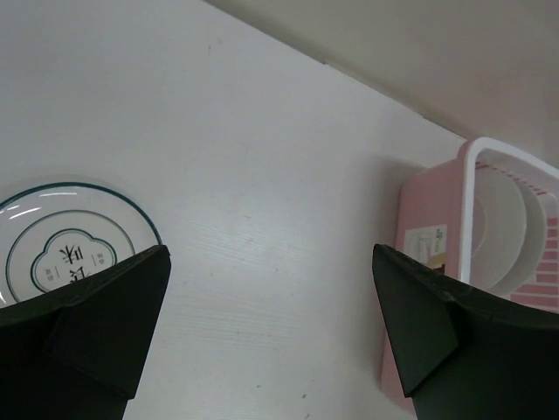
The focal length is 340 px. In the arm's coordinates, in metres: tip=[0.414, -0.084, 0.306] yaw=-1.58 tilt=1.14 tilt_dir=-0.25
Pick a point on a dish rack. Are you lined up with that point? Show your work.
Dish rack: at (435, 213)
Spot straight below the gripper: (166, 272)
Offset right in the picture ≈ 0.349 m
Offset up in the picture ≈ 0.081 m
Picture right, in the arm's axes = (cos(yaw), sin(yaw)) = (cos(-1.58), sin(-1.58)) = (-0.009, -1.000)
Picture up, in the arm's axes = (-sin(yaw), cos(yaw)) = (1.000, -0.009)
Move = offset right · picture right + offset up · picture up = 0.349 · (-0.009, -1.000) + 0.081 · (1.000, -0.009) = (0.078, -0.350) m
Target = tip + move = (0.414, -0.084) + (0.078, -0.350) = (0.492, -0.434) m
Length of the move = √(0.078² + (-0.350)²) = 0.359 m
Lined up (within 0.02 m)? 0.359 ≥ 0.02, so no
